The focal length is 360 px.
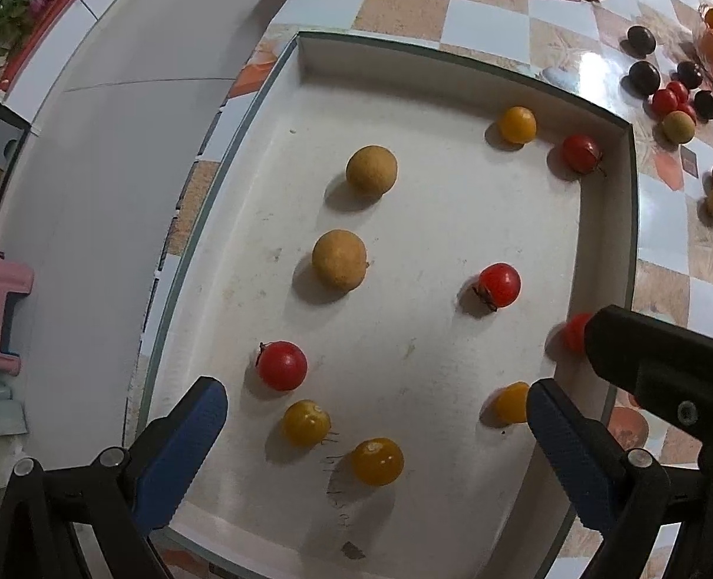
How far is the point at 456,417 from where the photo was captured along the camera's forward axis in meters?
0.167

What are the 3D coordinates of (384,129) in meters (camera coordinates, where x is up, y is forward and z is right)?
(0.093, 0.197, 0.016)

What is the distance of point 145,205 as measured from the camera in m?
0.864

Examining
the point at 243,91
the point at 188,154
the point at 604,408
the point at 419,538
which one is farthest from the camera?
the point at 188,154

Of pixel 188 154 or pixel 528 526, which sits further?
pixel 188 154

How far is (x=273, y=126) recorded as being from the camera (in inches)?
7.89

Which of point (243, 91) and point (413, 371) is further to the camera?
point (243, 91)

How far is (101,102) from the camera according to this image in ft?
3.105

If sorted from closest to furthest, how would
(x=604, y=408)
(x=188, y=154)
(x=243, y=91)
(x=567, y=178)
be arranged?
1. (x=604, y=408)
2. (x=567, y=178)
3. (x=243, y=91)
4. (x=188, y=154)

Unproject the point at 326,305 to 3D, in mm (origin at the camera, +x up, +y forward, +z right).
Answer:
(-8, 182, -15)

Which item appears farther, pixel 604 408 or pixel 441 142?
pixel 441 142

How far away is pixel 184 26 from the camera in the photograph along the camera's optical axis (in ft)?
3.129

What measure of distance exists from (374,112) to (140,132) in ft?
3.426

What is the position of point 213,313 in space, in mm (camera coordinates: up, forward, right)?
(-14, 189, -79)

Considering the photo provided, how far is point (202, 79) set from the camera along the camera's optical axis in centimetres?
90.1

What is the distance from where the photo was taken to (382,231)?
18.6 centimetres

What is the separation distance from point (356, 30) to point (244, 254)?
180 mm

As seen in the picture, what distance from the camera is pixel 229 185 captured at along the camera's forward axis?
18.0 cm

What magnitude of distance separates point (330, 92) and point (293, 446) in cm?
20.7

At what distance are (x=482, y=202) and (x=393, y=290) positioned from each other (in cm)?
6.9

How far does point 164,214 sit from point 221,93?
38.2cm

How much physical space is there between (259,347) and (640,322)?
0.166 metres

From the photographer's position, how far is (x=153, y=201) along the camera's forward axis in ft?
2.833
